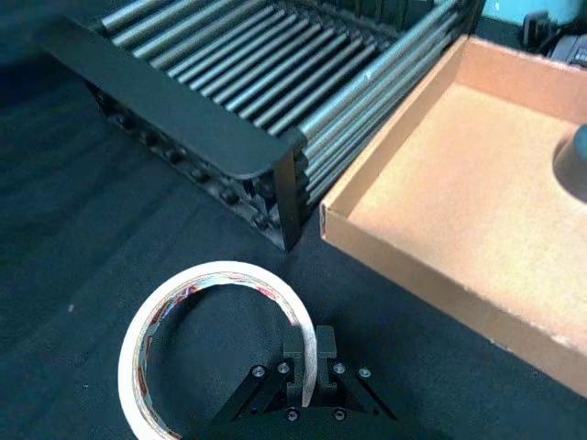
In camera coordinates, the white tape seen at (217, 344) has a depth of 20.7 centimetres.
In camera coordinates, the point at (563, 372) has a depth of 17.5 centimetres.
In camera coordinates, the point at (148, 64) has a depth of 21.6 centimetres.
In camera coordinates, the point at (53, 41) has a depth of 24.2 centimetres.
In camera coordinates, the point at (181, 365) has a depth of 20.2 centimetres.
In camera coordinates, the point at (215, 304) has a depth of 22.0 centimetres.
